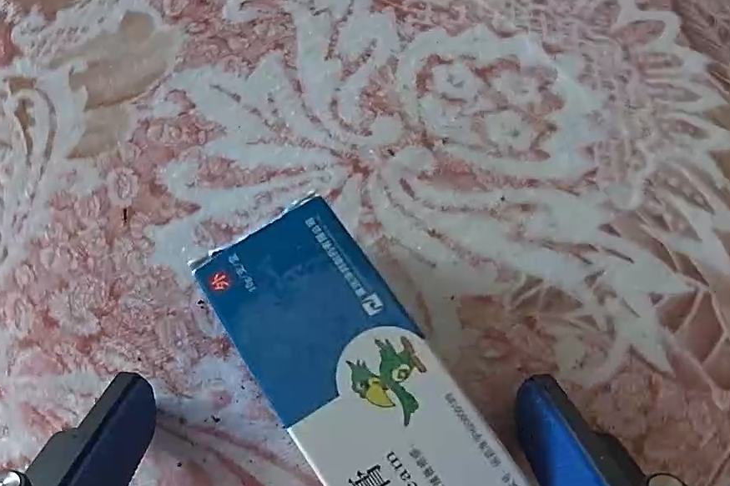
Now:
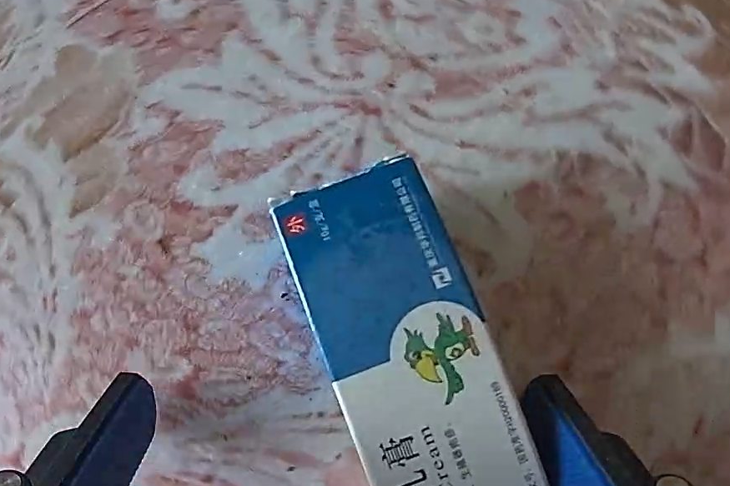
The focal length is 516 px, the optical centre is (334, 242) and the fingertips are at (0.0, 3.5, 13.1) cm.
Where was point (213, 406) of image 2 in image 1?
[99, 370]
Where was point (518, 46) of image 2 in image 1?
[538, 159]
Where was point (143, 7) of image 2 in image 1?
[213, 1]
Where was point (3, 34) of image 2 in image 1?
out of view
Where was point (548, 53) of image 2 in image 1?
[566, 177]
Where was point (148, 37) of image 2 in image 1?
[203, 29]
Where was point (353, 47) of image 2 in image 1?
[374, 104]
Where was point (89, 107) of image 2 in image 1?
[125, 72]
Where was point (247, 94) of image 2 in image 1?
[259, 113]
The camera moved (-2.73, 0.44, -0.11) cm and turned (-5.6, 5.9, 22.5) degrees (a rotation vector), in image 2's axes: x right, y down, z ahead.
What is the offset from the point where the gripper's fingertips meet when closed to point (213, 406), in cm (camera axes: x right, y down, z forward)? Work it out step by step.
In image 1: (99, 370)
Lens distortion: too large to triangulate
Depth by eye ≈ 11.6 cm
Right of the camera ≈ -2.9 cm
Down from the camera ≈ 3.9 cm
Offset = (right, down, depth) − fingertips = (-2.9, 3.9, 11.6) − (0.0, 3.5, 13.1) = (-2.9, 0.4, -1.5) cm
Between the fingers? maybe
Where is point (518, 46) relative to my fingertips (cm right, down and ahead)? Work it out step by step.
In image 1: (538, 159)
Lens distortion: too large to triangulate
Depth by eye ≈ 14.2 cm
Right of the camera ≈ 5.6 cm
Down from the camera ≈ -6.0 cm
Offset = (right, down, depth) − fingertips = (5.6, -6.0, 14.2) − (0.0, 3.5, 13.1) = (5.6, -9.5, 1.1) cm
Between the fingers? no
